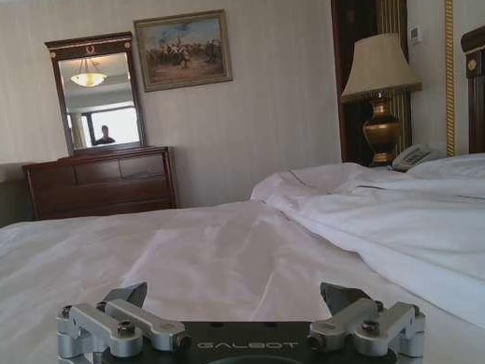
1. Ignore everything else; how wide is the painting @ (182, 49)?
78 cm
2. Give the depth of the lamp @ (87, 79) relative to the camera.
317 cm
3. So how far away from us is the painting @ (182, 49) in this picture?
320 cm
